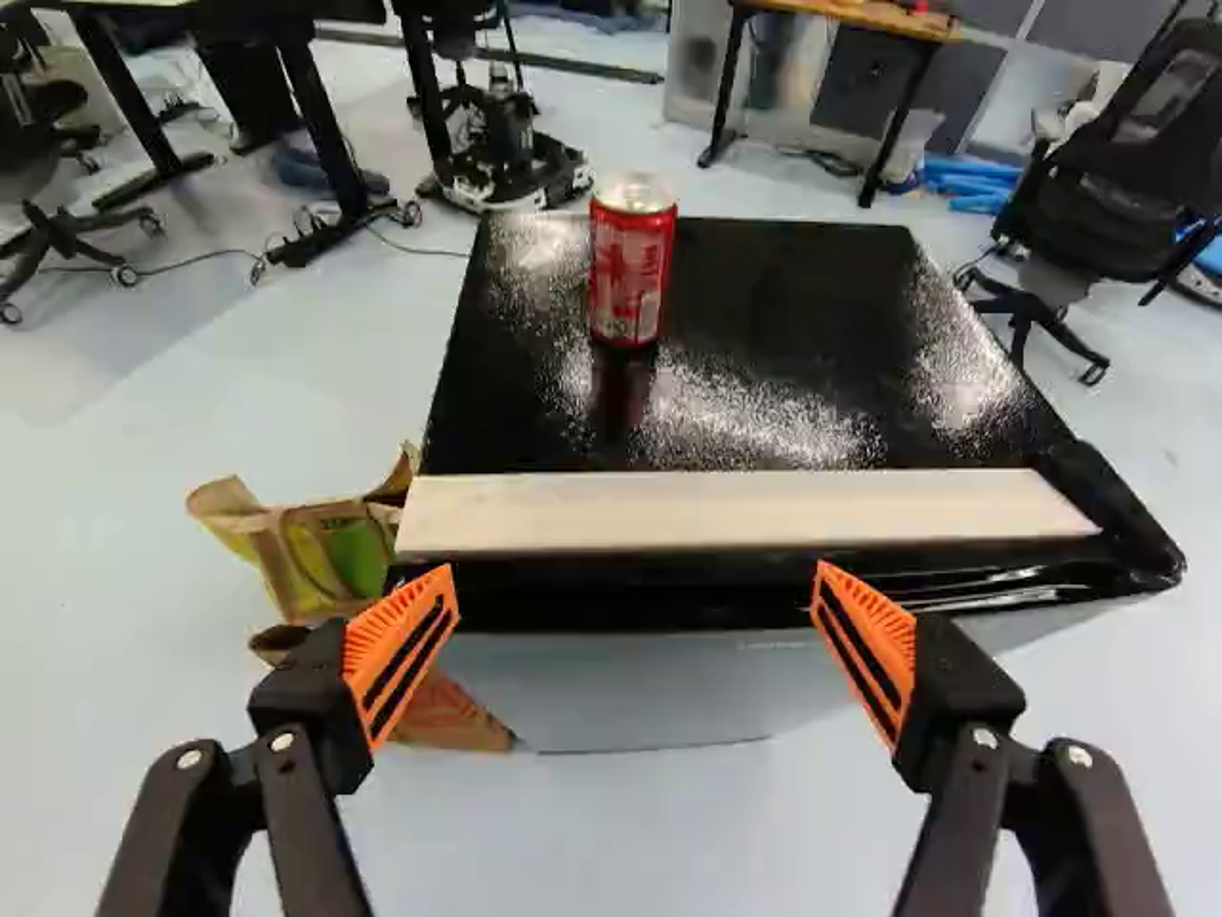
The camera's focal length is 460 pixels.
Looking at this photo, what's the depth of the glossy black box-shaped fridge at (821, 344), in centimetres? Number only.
38.4

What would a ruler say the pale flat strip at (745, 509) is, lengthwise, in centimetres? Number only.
42.7

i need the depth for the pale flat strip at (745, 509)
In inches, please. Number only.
11.0

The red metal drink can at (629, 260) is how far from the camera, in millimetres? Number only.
310

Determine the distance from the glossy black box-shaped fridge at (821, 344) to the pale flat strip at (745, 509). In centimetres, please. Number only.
19.2

